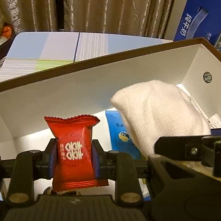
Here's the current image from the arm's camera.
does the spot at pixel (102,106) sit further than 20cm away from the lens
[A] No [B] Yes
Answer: [B]
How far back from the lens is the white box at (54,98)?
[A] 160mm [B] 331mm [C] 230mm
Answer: [C]
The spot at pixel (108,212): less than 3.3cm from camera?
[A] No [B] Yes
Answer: [A]
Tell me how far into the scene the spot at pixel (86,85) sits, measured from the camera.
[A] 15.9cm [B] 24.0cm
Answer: [B]
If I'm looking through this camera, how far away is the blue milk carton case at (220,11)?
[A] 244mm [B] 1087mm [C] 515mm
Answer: [A]
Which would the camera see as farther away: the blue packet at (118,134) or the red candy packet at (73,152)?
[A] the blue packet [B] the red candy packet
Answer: [A]
